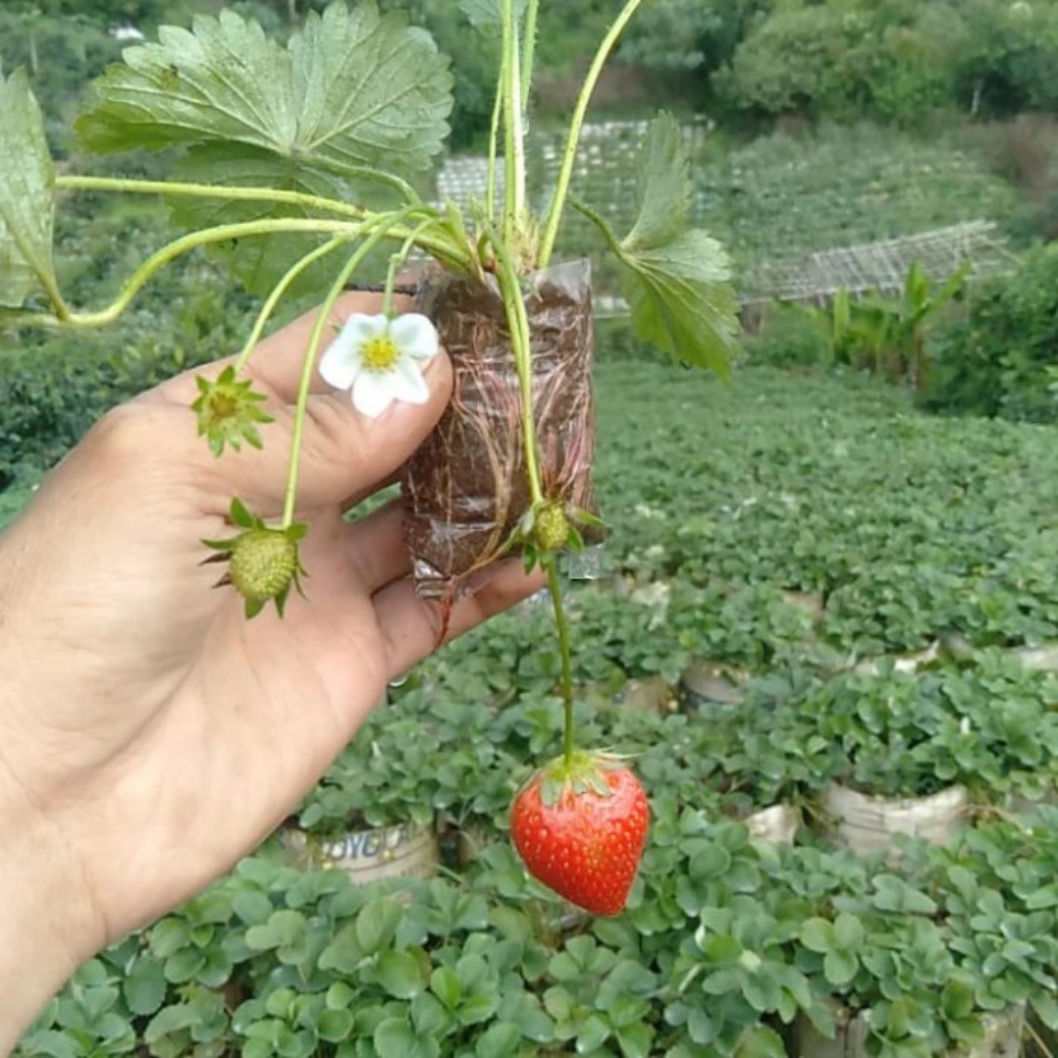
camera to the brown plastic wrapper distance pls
0.411 m

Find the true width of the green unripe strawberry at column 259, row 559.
0.017 m

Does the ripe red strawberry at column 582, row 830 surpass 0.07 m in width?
No

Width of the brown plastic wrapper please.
0.032 m

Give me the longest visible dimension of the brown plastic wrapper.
0.072 m

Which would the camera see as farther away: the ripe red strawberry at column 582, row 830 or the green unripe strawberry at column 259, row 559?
The ripe red strawberry

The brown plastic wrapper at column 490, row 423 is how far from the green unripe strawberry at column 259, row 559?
0.087 m

